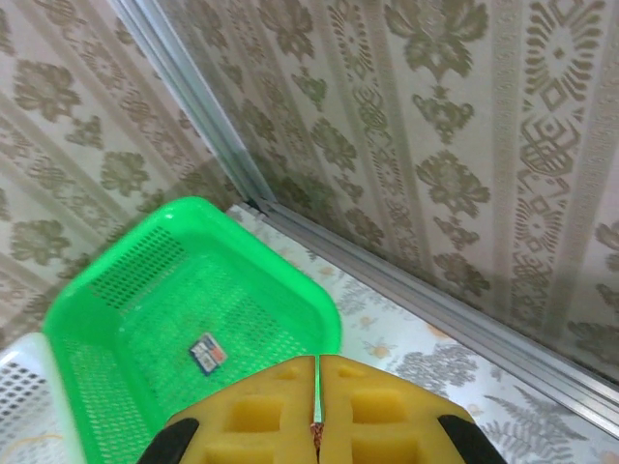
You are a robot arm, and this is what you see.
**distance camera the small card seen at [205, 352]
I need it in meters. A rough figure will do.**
0.48 meters

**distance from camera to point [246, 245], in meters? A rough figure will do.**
0.45 meters

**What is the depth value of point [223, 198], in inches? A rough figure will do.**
26 inches

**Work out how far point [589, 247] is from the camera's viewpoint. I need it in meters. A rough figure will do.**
0.26 meters

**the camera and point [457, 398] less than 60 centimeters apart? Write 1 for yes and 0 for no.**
1

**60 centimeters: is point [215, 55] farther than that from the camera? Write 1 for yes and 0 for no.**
0

